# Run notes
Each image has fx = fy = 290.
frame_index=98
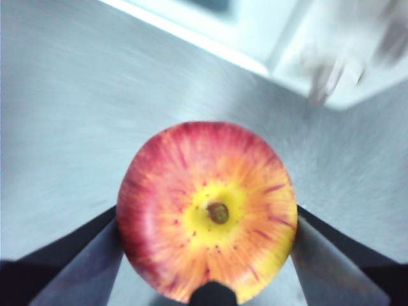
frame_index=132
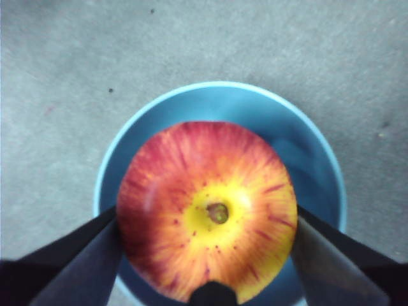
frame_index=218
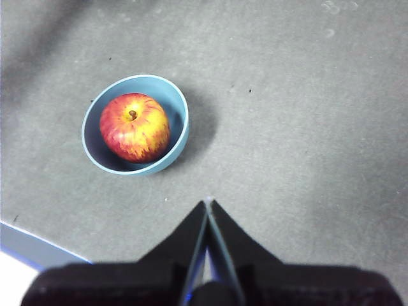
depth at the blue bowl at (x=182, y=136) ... 298 millimetres
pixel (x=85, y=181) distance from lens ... 358 millimetres
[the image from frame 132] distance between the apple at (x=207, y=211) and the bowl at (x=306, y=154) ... 80 millimetres
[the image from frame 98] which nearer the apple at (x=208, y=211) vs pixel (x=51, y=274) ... pixel (x=51, y=274)
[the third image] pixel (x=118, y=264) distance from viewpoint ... 58 millimetres
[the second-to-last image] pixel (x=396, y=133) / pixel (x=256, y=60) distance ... 106 millimetres
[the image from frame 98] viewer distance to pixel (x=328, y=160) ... 253 millimetres
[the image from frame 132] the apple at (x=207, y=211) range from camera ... 94 millimetres
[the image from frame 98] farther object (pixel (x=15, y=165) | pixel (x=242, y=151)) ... pixel (x=15, y=165)
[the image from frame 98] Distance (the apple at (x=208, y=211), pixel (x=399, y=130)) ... 234 millimetres
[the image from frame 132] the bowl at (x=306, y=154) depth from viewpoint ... 152 millimetres
